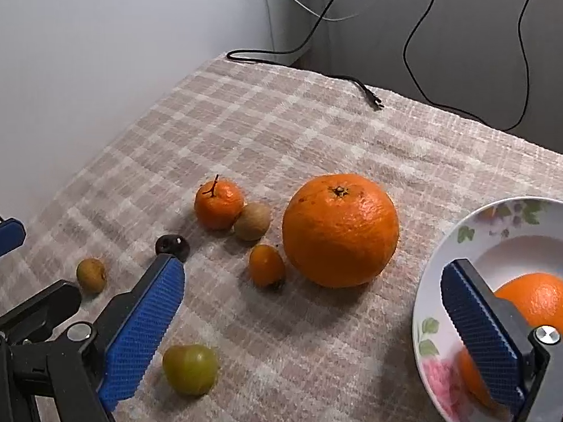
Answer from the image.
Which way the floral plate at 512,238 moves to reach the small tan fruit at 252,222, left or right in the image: left.
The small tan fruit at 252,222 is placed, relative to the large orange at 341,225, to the left in this shot.
